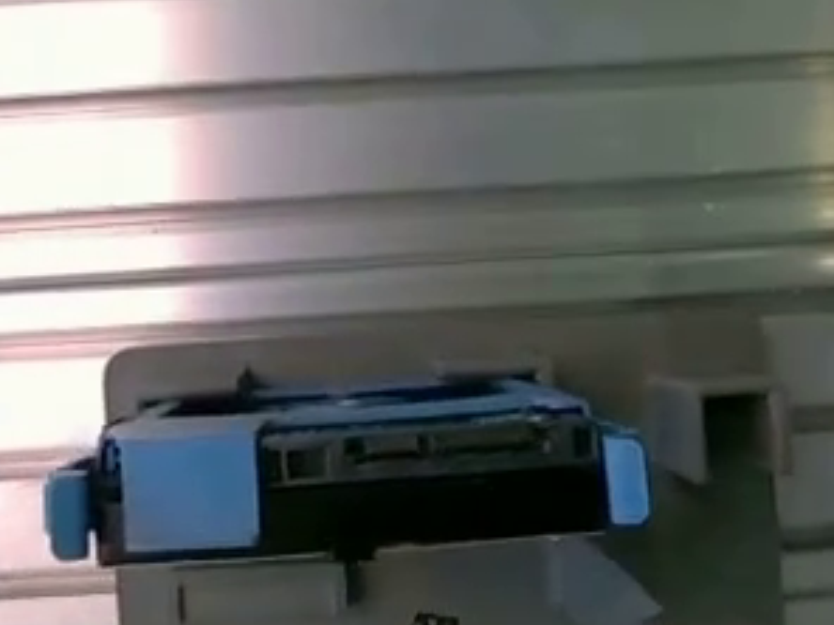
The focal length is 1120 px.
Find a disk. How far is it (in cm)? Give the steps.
Position in the image: (356, 474)
Opposite edges: (48, 476), (645, 464)
Size in pixels = sqrt((645 - 48)^2 + (476 - 464)^2) = 597 px
Real size ≈ 11.2 cm
Distance = focal length * real size / size in pixels = 1120 * 11.2 / 597 = 21.0 cm
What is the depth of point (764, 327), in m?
0.37
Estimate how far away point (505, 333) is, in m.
0.37
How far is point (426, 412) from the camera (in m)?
0.25
